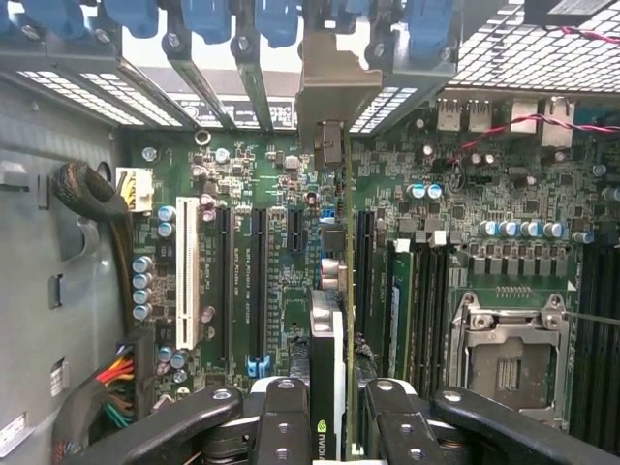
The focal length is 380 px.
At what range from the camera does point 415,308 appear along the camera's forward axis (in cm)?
23.2

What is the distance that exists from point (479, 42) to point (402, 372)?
0.168 metres

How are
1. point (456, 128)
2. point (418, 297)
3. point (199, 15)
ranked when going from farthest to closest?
1. point (418, 297)
2. point (456, 128)
3. point (199, 15)

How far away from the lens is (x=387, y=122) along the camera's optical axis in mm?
185

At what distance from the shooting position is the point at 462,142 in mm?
226

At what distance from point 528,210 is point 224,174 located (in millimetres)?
185

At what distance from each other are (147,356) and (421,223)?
0.177 m

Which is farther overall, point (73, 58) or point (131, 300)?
point (131, 300)

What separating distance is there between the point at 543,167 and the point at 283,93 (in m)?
0.164

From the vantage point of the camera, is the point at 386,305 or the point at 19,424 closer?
the point at 19,424

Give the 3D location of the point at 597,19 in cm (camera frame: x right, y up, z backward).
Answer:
(9.0, 6.8, -11.9)

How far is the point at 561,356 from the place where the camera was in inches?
9.41

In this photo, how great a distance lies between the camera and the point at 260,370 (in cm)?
22.1

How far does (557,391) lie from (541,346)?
0.033 metres

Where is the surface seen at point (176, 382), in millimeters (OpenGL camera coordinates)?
(-79, -87, -228)

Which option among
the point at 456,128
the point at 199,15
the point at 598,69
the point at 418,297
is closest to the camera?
the point at 199,15

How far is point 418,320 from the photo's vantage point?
230mm

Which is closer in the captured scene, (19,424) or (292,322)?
(19,424)

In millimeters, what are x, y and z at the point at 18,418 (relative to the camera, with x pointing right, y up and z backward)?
(-110, -69, -144)

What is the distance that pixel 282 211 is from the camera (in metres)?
0.226

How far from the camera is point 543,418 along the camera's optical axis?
0.239m

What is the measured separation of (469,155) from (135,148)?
0.635 feet

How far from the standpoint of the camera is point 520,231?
232 mm
